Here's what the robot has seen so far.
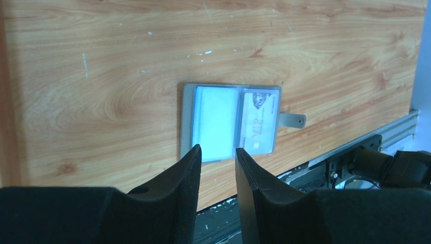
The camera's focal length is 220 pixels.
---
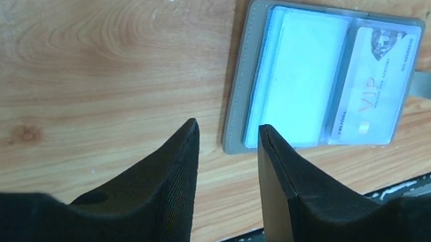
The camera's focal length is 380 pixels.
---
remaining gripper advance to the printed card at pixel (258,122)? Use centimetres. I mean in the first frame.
approx. 12.1 cm
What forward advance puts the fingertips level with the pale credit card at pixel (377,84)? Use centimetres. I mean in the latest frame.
approx. 10.2 cm
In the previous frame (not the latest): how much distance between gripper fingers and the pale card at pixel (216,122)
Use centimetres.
approx. 12.9 cm
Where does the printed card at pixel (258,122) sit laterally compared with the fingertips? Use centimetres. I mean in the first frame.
5.4 cm right
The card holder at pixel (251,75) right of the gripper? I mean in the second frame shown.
yes
